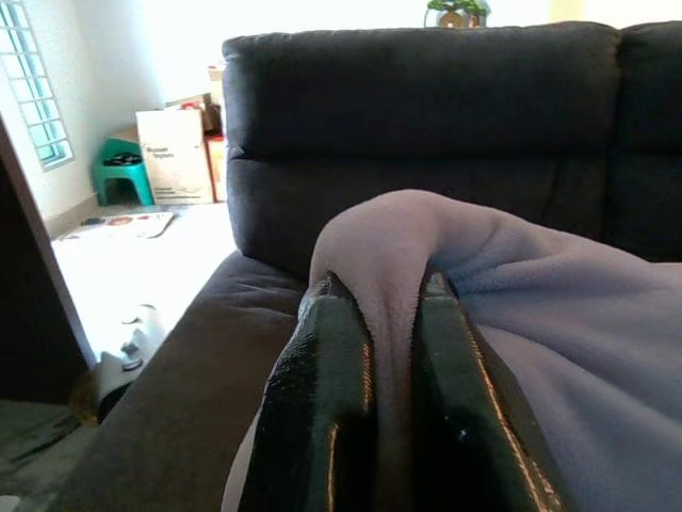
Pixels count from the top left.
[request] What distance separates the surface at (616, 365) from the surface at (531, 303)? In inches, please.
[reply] 0.9 inches
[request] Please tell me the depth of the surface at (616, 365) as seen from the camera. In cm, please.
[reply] 9.2 centimeters
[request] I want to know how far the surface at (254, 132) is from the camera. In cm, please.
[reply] 73.3 centimeters
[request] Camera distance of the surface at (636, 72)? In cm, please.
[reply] 75.6 centimeters
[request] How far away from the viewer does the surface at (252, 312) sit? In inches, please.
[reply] 24.5 inches
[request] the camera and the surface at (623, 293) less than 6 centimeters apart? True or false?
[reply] false
